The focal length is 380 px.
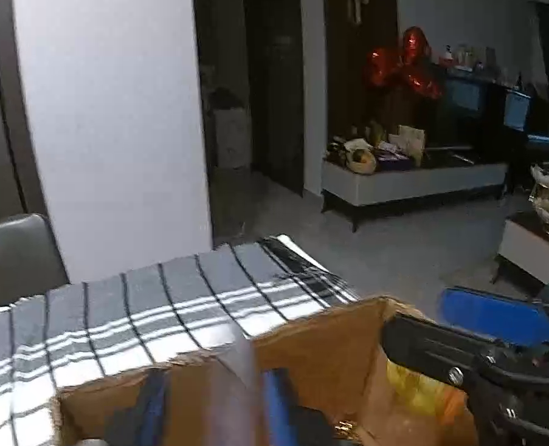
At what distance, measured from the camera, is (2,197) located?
115.2 cm

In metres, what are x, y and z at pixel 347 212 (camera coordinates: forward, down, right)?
(2.497, -0.075, 0.493)

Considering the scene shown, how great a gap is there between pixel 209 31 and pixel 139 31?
2460 millimetres

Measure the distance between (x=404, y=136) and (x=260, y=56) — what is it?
140.6cm

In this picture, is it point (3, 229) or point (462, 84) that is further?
point (462, 84)

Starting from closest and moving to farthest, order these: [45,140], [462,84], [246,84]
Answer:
[45,140] < [462,84] < [246,84]

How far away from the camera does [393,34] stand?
7.758ft

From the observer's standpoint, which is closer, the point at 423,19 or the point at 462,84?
the point at 423,19

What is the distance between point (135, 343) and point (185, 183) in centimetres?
100.7

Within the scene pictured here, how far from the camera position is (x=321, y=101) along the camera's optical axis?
246.0cm

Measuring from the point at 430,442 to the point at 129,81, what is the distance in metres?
1.251

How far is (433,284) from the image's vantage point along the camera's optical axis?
1872 millimetres

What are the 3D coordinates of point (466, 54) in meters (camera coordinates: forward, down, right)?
(2.728, -1.519, 1.708)

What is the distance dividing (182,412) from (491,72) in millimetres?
3801

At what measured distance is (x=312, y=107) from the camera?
8.429ft

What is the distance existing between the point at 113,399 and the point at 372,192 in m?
2.273

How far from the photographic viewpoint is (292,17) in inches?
97.41

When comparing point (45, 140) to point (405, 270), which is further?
point (405, 270)

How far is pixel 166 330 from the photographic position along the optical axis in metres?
0.437

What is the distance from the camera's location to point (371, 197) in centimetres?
232.4

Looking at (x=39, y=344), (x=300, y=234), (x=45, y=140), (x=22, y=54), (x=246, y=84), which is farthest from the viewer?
(x=246, y=84)

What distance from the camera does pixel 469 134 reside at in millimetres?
2987

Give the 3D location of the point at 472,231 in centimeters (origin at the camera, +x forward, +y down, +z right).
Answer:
(250.2, 0.5, 147.6)
